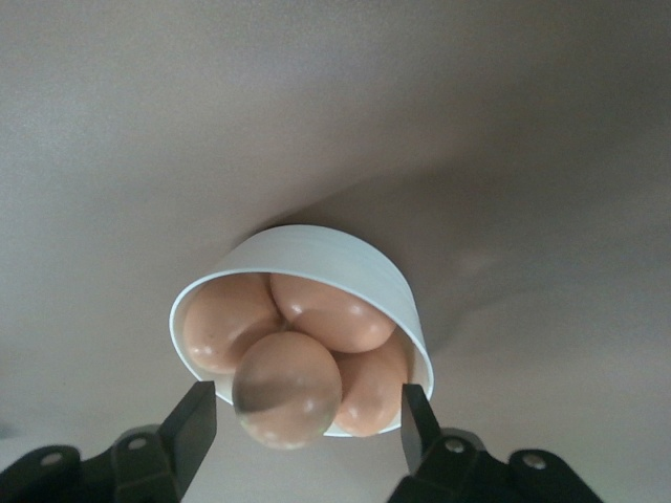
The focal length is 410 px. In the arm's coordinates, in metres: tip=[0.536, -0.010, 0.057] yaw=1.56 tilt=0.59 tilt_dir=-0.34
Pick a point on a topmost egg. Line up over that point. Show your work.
Topmost egg: pixel (287, 388)
Spot straight below the gripper: (311, 400)
Gap right in the image ≈ -0.005 m
Gap up in the image ≈ 0.020 m
Image right, in the arm's axes = (cos(yaw), sin(yaw)) = (cos(1.56), sin(1.56)) = (0.011, 1.000)
Image up, in the arm's axes = (-sin(yaw), cos(yaw)) = (-1.000, 0.011)
Move = gap right × image right + gap up × image up = -0.005 × (0.011, 1.000) + 0.020 × (-1.000, 0.011) = (-0.020, -0.005) m
Goal = tip + move = (0.536, -0.010) + (-0.020, -0.005) = (0.516, -0.015) m
Length of the move = √((-0.020)² + (-0.005)²) = 0.021 m
Lined up already (within 0.02 m)? 0.021 ≥ 0.02, so no
